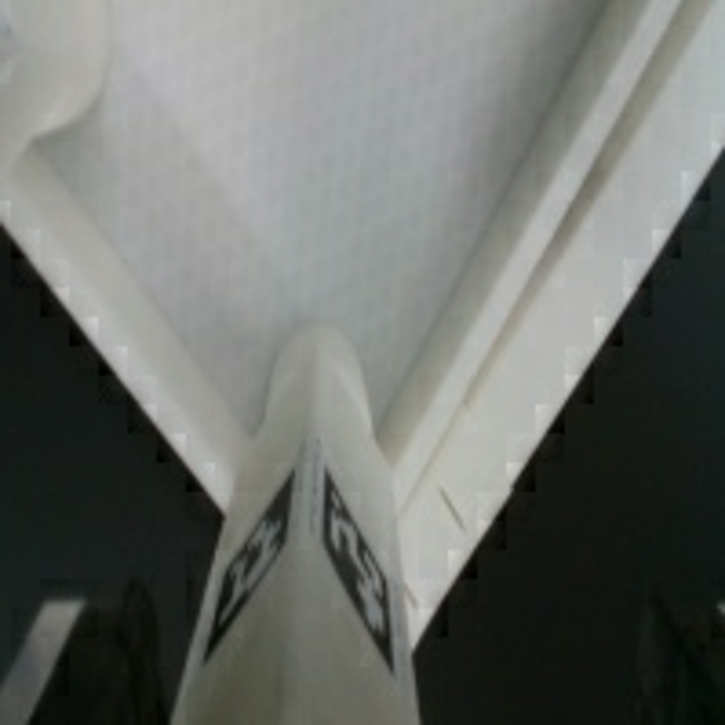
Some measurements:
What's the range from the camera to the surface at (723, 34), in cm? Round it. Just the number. 16
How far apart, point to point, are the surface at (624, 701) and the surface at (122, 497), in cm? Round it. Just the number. 19
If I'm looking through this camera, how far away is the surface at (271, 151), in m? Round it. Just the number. 0.18
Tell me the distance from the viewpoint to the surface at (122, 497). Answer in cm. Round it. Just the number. 20
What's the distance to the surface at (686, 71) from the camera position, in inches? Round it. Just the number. 6
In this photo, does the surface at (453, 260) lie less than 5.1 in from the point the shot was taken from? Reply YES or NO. NO
